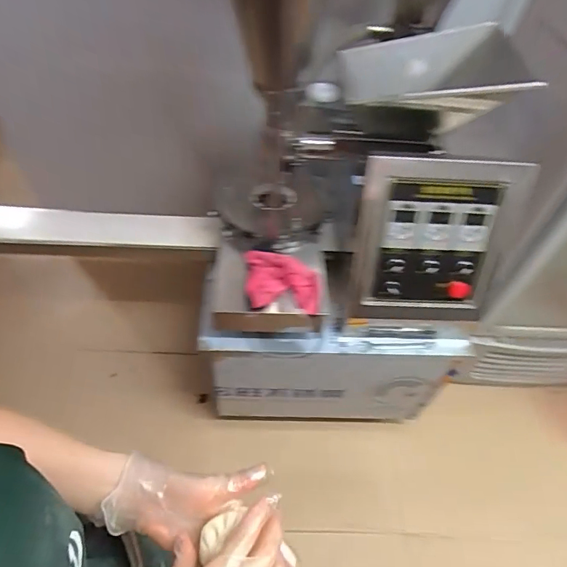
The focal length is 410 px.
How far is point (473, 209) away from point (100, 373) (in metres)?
1.38

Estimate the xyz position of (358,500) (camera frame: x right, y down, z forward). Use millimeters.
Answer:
(244, 703, 1333)

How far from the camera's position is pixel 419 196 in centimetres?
87.4

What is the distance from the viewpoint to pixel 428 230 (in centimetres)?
90.1

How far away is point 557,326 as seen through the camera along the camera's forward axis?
4.341 ft

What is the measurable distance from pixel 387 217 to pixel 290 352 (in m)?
0.41

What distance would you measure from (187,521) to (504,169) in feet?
2.73

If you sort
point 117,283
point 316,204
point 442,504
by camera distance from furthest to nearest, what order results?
point 117,283 > point 442,504 > point 316,204

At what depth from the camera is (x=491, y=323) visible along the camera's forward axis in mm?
1326

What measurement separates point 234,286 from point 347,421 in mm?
782

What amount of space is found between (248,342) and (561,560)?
1.16m

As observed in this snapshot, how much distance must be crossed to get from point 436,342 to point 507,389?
0.70 metres

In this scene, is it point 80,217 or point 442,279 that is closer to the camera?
point 442,279

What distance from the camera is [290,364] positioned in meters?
1.08

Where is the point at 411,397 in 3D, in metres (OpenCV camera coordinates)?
(0.396, 0.353, 1.278)

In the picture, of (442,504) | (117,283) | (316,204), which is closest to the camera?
(316,204)

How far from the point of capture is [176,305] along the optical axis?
5.527 ft

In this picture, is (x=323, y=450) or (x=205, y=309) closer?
(x=205, y=309)

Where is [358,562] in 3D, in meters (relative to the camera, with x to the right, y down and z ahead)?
(0.227, 0.849, 1.254)

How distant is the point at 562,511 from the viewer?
131.4 centimetres

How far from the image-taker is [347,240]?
1170 mm

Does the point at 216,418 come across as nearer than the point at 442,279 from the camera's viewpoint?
No

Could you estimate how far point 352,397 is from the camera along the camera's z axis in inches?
50.11
